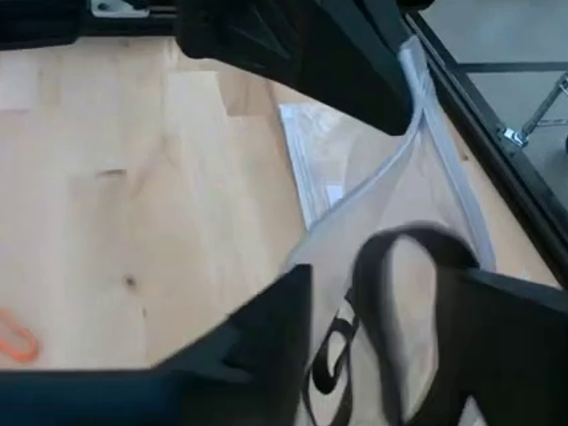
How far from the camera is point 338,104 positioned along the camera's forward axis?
0.120 m

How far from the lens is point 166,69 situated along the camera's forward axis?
16.48 inches

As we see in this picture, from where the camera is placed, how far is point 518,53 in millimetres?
1926

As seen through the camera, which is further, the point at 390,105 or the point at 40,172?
the point at 40,172

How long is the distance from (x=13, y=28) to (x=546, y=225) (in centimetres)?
37.5

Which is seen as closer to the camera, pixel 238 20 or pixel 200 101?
pixel 238 20

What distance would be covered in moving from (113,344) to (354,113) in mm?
220

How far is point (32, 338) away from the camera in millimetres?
265

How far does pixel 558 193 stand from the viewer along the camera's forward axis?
1.396 m

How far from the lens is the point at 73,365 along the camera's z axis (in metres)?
0.260

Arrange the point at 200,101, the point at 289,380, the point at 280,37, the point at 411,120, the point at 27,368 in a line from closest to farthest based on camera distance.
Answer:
the point at 289,380, the point at 411,120, the point at 280,37, the point at 27,368, the point at 200,101

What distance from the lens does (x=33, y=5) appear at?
0.424 feet

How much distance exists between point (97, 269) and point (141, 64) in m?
0.214

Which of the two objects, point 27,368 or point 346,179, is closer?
point 27,368

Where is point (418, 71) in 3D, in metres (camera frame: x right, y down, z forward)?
(0.035, -0.036, 0.107)

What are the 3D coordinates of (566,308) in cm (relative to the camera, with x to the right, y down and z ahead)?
(4.0, 1.4, 5.8)

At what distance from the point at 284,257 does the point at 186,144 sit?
0.428ft

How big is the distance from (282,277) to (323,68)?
59 millimetres

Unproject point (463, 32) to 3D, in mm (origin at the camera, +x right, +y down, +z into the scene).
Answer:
(862, -866, 1963)

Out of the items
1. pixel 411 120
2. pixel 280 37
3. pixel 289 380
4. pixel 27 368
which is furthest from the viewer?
pixel 27 368

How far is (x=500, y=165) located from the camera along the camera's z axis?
0.379 metres

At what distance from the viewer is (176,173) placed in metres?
0.349

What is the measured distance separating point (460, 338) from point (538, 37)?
99.52 inches
